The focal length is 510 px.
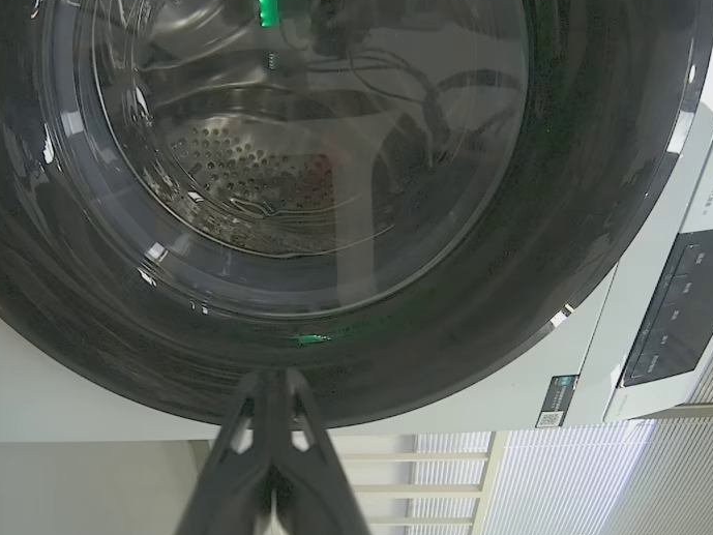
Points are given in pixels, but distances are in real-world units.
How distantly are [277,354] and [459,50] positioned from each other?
0.26 meters

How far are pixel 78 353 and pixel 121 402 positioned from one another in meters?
0.07

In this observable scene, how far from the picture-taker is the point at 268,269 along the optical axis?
0.43 metres

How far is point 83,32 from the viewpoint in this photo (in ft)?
1.07

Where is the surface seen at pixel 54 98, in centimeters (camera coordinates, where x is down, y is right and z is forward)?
(-11.7, -20.5, 33.1)

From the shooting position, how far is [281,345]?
0.43 m

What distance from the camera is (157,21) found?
0.34m

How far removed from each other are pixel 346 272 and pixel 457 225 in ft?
0.31

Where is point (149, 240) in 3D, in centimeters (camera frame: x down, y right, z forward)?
(-2.3, -16.8, 39.7)

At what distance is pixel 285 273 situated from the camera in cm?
42.8

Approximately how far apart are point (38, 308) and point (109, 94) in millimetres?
167

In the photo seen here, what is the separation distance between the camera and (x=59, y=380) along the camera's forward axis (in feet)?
1.34

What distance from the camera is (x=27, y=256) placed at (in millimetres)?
339

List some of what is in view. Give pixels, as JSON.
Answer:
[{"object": "bare steel drum", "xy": [245, 164]}]

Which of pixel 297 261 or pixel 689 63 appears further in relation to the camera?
pixel 297 261

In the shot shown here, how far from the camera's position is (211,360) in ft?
1.36
